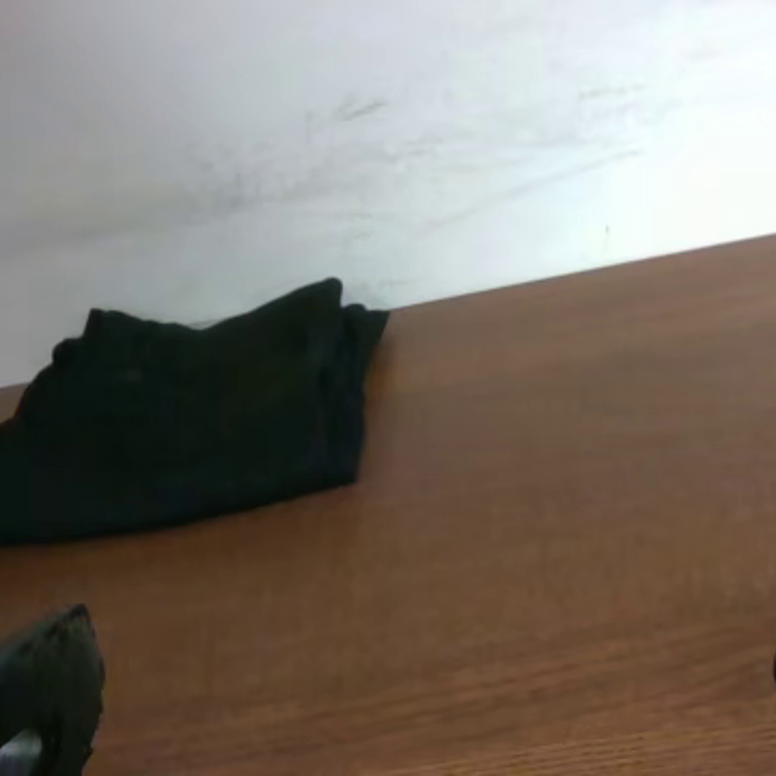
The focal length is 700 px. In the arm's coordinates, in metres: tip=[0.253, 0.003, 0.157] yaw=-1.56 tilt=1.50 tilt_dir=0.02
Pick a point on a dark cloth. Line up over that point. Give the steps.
Dark cloth: pixel (179, 423)
Going straight down, the gripper lands: below the image
Error right in the image ≈ -0.216 m
Error up in the image ≈ 0.347 m
Image right, in the arm's axes = (cos(yaw), sin(yaw)) = (cos(-1.56), sin(-1.56)) = (0.011, -1.000)
Image up, in the arm's axes = (-sin(yaw), cos(yaw)) = (1.000, 0.011)
Move = error right × image right + error up × image up = -0.216 × (0.011, -1.000) + 0.347 × (1.000, 0.011) = (0.345, 0.220) m
Target = tip + move = (0.253, 0.003) + (0.345, 0.220) = (0.598, 0.223) m
Distance to move = √(0.345² + 0.220²) = 0.409 m
Lined up to begin with (within 0.02 m)? 0.409 ≥ 0.02, so no
